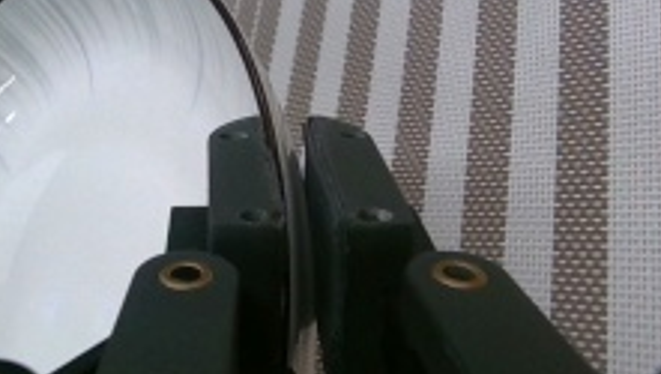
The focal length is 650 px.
In this picture, how far from the camera is the surface at (584, 82)?
Answer:
16.8 centimetres.
The surface at (333, 178) and the surface at (438, 163): which of them is farther from the lens?
Answer:
The surface at (438, 163).
How much distance separates the camera from the surface at (453, 288)?
Answer:
7.2 centimetres.
